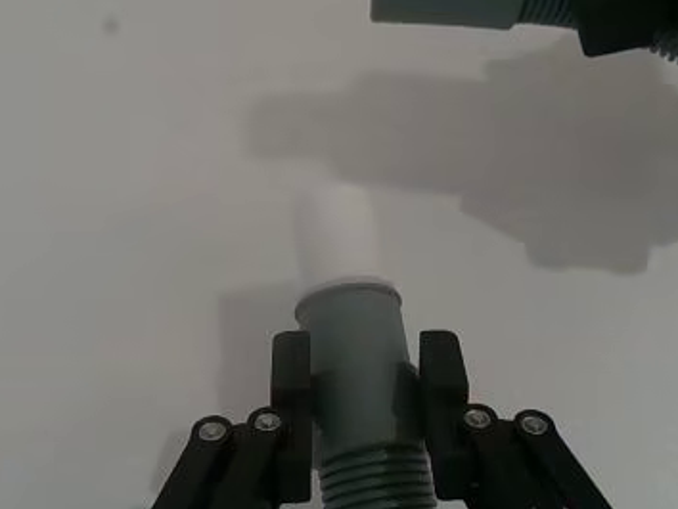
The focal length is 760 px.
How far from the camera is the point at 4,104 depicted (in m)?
0.209

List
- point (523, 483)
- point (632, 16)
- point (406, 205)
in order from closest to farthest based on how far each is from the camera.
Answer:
point (523, 483)
point (632, 16)
point (406, 205)

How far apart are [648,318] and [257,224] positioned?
106 mm

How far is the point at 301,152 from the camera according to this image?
212 millimetres

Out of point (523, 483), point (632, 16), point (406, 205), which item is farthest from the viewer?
point (406, 205)

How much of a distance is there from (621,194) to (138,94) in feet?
0.466

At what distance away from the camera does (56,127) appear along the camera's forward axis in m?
0.207

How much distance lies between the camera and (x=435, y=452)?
0.441 feet

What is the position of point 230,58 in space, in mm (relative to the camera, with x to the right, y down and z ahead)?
(-32, -58, 226)

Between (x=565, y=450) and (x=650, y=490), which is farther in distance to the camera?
(x=650, y=490)

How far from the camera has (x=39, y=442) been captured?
16.5 cm

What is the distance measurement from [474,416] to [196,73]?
134 millimetres

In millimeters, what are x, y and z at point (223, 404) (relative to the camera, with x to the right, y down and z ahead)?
(-27, 35, 175)

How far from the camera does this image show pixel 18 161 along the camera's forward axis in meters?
0.200

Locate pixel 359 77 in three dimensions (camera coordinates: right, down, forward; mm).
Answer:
(6, -53, 228)

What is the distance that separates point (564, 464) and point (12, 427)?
0.118 m

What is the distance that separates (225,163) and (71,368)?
6.8 cm

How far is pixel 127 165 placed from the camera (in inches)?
8.00

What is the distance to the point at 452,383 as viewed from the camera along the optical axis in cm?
14.3

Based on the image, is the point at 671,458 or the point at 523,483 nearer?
the point at 523,483

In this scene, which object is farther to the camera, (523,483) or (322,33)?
(322,33)

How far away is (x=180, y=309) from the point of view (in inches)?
7.27

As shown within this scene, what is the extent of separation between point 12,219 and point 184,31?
0.079 meters
